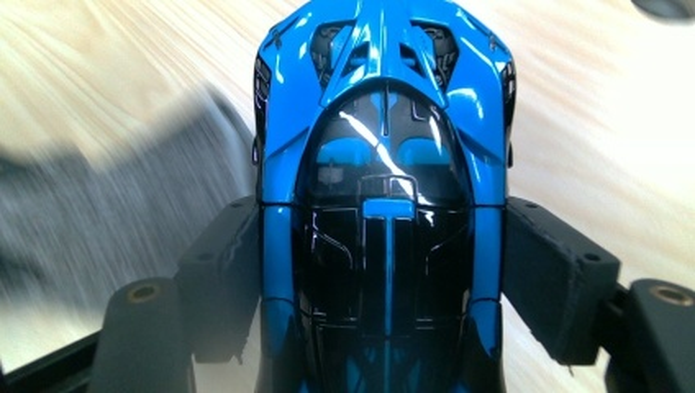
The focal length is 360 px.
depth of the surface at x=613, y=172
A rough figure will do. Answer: Approx. 18 centimeters
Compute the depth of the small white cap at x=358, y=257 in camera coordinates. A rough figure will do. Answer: I don't see a small white cap.
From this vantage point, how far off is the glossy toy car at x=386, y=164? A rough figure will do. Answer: Approx. 8 centimeters
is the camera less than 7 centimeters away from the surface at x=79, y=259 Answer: No
